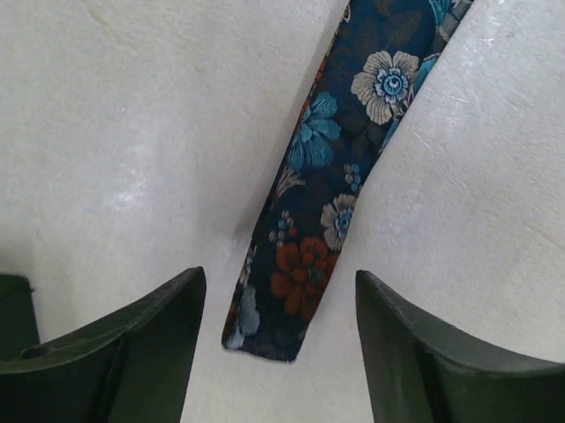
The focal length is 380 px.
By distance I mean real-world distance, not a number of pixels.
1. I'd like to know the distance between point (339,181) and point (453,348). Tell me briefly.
I get 77mm.
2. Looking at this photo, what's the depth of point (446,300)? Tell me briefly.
About 177mm.
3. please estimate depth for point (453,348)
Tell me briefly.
About 73mm from the camera.
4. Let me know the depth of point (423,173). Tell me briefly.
Roughly 156mm from the viewpoint.
